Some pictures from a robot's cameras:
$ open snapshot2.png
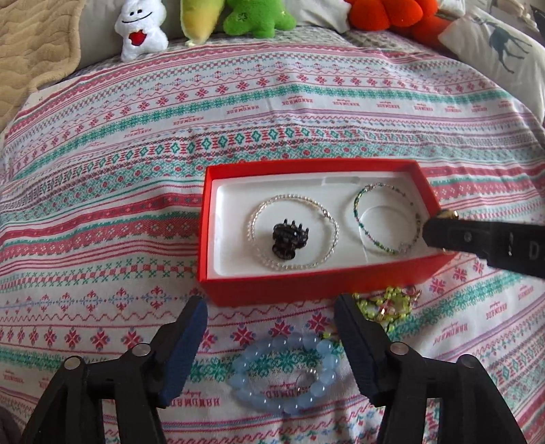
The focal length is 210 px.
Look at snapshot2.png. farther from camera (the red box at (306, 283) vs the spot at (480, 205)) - the spot at (480, 205)
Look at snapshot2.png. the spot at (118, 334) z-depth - 5.9 inches
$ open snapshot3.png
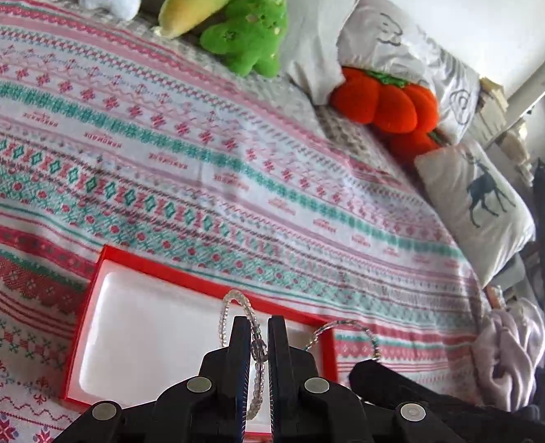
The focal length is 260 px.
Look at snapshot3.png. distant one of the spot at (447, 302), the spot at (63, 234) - the spot at (447, 302)
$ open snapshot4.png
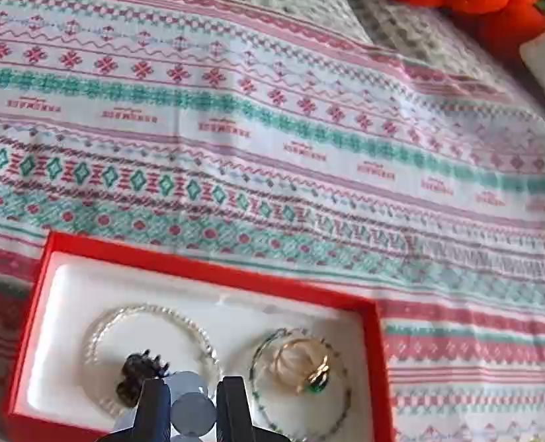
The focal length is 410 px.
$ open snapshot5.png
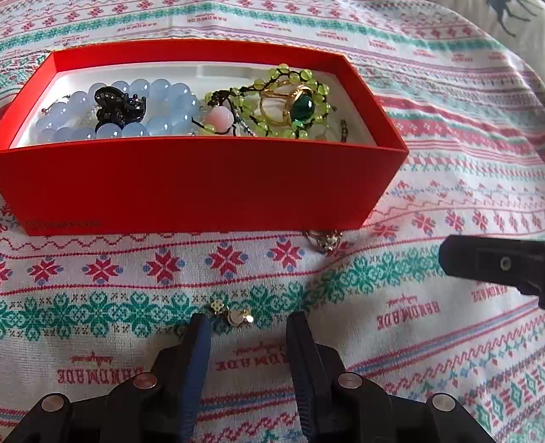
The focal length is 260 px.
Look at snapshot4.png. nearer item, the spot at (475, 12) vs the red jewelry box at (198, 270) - the red jewelry box at (198, 270)
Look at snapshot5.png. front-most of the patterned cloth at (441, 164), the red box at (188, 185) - the red box
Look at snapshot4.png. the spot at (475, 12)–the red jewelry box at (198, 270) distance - 28.7 inches
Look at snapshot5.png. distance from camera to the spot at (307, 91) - 5.6 inches
